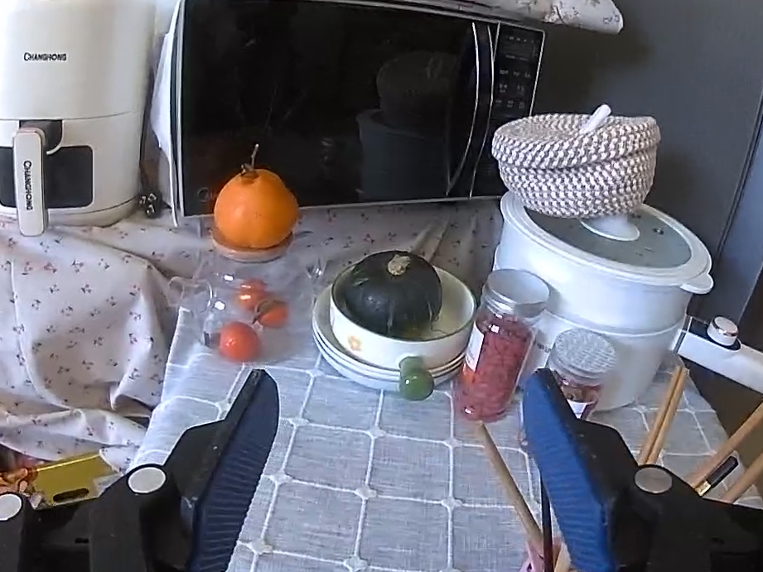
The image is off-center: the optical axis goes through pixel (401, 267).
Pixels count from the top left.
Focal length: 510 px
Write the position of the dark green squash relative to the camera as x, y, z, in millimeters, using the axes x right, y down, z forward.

(-15, 39, 501)

